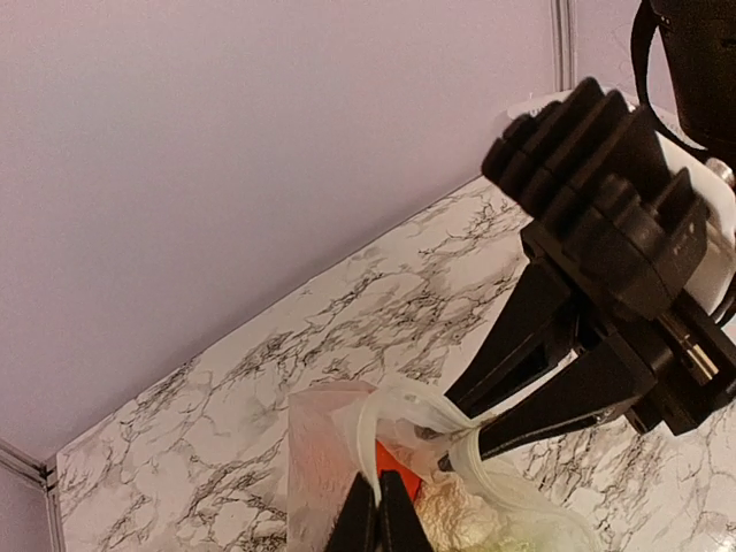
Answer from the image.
For the spot at pixel <534, 336> and the spot at pixel <688, 442>, which is farther from the camera?
spot at pixel <688, 442>
distance camera the spot at pixel <603, 501>
Use mm. Leave out the unit.
263
If you stretched a string from the spot at pixel <413, 205> straight to the spot at pixel <77, 176>, how long would it be (mm)? Leave out the unit.
479
Given 300 millimeters, is the spot at pixel <445, 242> nearer the camera than that? Return a boolean.
false
Estimate the camera's range to the spot at pixel <413, 205>. Use mm. Leave out the unit.
611
If I'm looking through this camera, how far away is the spot at pixel <639, 405> (mm)? Leave out the unit.
123
Could you estimate how far the spot at pixel <77, 176> is from the camera (mm)? Leave out the unit.
324
